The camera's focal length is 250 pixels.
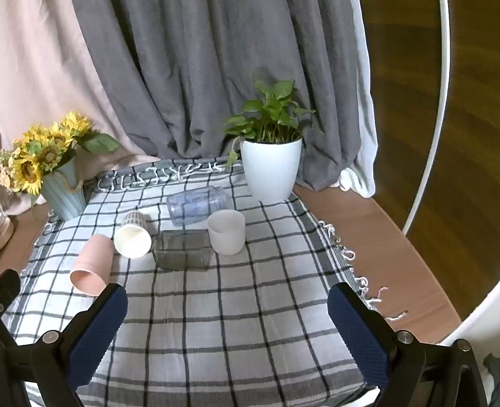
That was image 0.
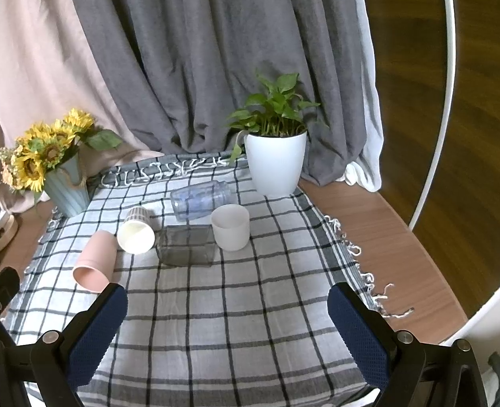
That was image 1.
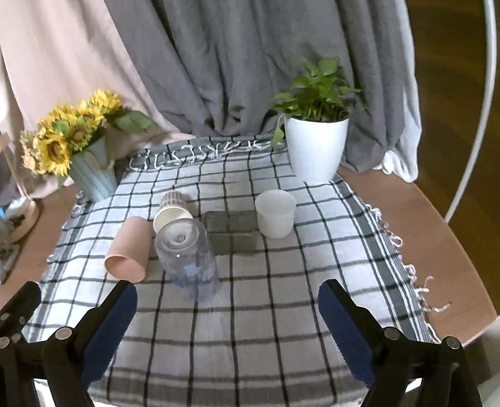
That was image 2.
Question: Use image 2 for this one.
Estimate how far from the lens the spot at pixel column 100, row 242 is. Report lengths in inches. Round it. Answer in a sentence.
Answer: The spot at pixel column 100, row 242 sits about 18 inches away.

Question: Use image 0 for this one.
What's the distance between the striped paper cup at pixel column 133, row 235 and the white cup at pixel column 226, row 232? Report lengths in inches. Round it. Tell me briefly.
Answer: Just about 7 inches.

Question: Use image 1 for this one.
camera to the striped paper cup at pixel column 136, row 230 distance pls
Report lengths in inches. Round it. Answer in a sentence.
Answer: That's 17 inches.

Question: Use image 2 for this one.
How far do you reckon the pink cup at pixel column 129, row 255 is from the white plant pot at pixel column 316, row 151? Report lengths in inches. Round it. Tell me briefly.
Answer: Around 16 inches, point to point.

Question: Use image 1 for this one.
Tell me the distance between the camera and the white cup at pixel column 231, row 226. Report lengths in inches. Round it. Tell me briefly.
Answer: Estimated at 16 inches.

